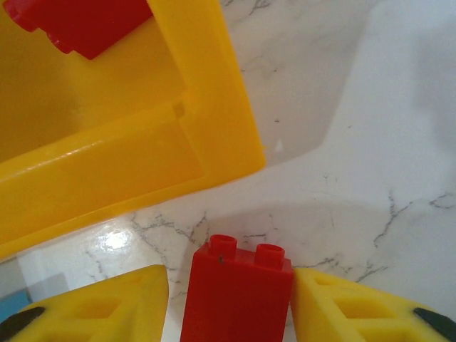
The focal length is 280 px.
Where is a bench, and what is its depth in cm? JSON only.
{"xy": [370, 142], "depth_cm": 9.5}
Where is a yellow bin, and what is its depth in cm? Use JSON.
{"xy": [206, 92], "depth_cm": 5.6}
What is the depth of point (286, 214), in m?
0.099
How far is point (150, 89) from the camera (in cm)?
10.5
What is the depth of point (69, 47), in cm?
9.5
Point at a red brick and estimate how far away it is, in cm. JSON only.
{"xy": [239, 303], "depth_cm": 8.6}
